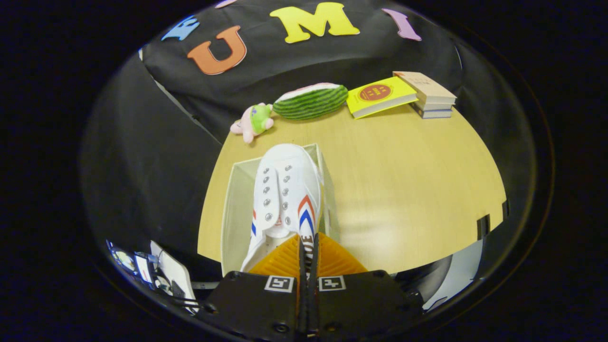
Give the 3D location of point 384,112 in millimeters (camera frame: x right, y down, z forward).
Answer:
(302, -276, 511)

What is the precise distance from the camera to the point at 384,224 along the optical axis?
30.1 cm

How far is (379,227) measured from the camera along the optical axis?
0.986 ft

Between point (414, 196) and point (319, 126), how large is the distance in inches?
16.92

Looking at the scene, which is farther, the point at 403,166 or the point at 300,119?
the point at 300,119

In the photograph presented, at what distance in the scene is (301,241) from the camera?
12.2cm

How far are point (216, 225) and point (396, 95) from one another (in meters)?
0.83

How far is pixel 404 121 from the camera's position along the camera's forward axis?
459mm

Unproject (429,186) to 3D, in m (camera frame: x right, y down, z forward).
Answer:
(0.320, 0.043, 0.307)

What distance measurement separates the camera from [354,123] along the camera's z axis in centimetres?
51.6

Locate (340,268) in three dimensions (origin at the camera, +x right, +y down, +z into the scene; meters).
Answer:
(0.022, 0.073, 0.081)

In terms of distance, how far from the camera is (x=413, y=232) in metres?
0.26

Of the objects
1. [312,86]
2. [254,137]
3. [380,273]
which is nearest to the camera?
[380,273]

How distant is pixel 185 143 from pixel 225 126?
0.951 feet

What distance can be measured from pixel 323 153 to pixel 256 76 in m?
0.55

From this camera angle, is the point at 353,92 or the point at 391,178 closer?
the point at 391,178

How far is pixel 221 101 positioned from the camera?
0.65m

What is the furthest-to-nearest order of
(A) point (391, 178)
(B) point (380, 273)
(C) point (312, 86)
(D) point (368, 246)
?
(C) point (312, 86) > (A) point (391, 178) > (D) point (368, 246) > (B) point (380, 273)

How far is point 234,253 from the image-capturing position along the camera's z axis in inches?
9.04

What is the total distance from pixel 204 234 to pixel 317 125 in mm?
650

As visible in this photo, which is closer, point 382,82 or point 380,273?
point 380,273

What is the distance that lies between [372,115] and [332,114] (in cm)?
16.3

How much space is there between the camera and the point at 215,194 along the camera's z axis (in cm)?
52.7
